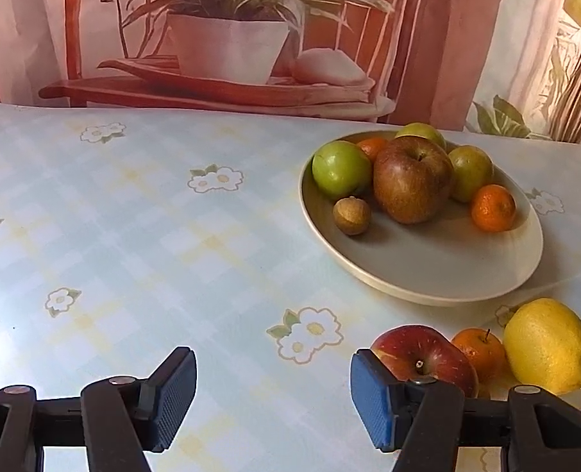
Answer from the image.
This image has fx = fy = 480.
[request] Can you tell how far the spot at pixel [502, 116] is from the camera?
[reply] Approximately 617 mm.
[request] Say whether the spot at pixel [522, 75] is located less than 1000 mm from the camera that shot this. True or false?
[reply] True.
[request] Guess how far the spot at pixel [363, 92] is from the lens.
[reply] Approximately 578 mm.
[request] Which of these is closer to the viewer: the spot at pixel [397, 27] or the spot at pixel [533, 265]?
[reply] The spot at pixel [533, 265].
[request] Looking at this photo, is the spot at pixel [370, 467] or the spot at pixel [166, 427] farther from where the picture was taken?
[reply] The spot at pixel [370, 467].
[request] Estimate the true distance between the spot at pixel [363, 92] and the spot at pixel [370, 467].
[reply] Approximately 463 mm.
